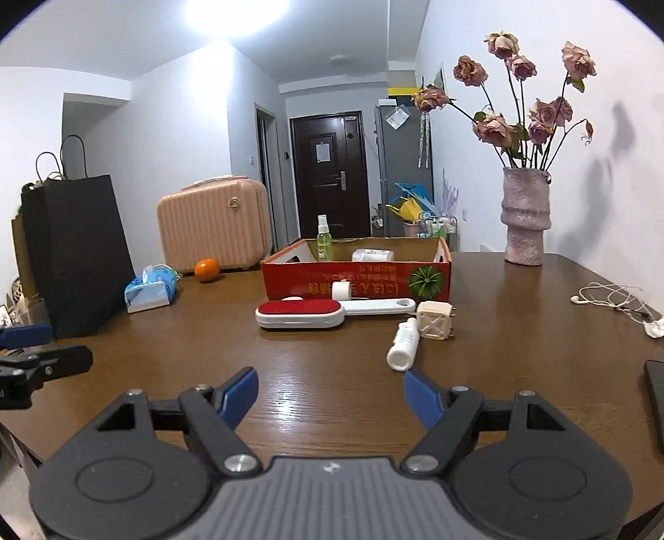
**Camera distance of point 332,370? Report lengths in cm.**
approximately 34.3 centimeters

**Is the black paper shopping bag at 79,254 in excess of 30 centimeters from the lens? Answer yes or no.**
yes

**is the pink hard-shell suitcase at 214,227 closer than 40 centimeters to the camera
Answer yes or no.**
no

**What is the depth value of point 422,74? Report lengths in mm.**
approximately 2565 millimeters

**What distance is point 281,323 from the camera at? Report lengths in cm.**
approximately 43.8 centimeters

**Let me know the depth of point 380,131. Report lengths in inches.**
approximately 112.9 inches

